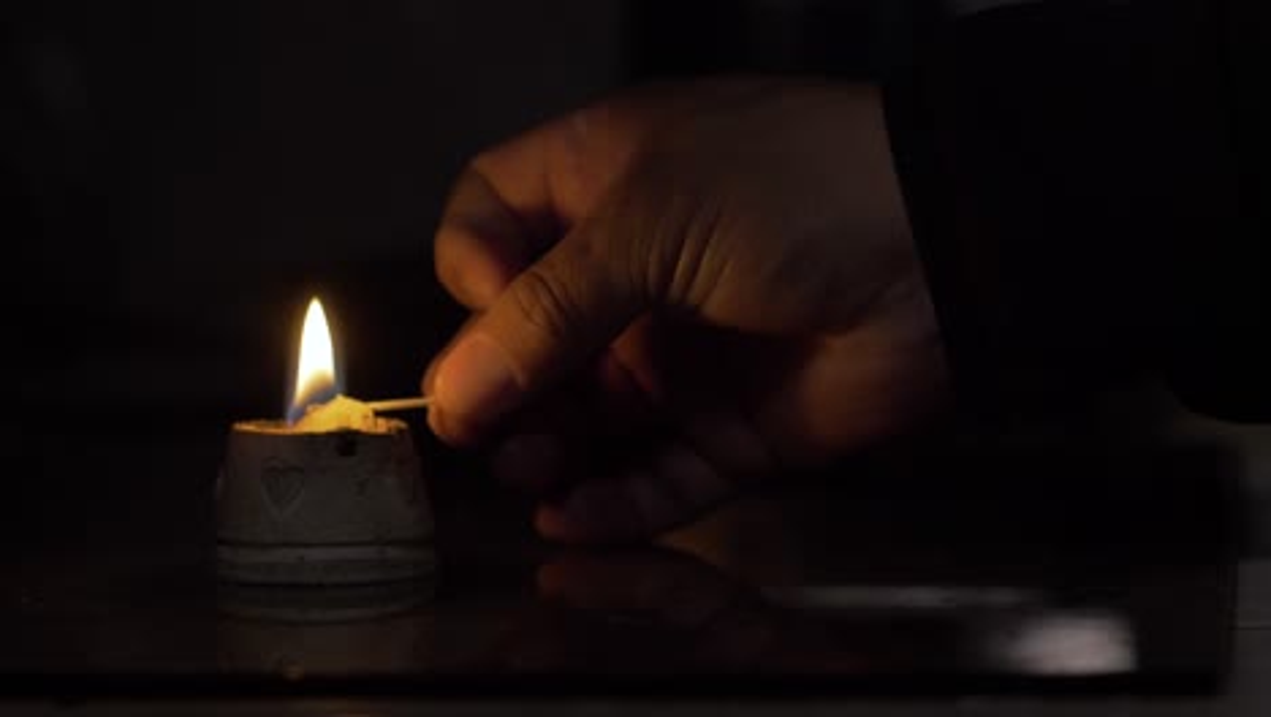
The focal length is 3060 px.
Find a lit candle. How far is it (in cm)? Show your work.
Position in the image: (324, 487)
Edge pixels: (316, 300), (327, 582)
Span in the image = sqrt((327 - 316)**2 + (582 - 300)**2) = 282 px
Physical span ~ 7.5 cm
Depth = focal length * physical span / span in the image = 3060 * 7.5 / 282 = 81.4 cm
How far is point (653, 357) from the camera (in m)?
1.007
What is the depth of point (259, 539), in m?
0.812
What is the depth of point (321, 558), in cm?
80.9
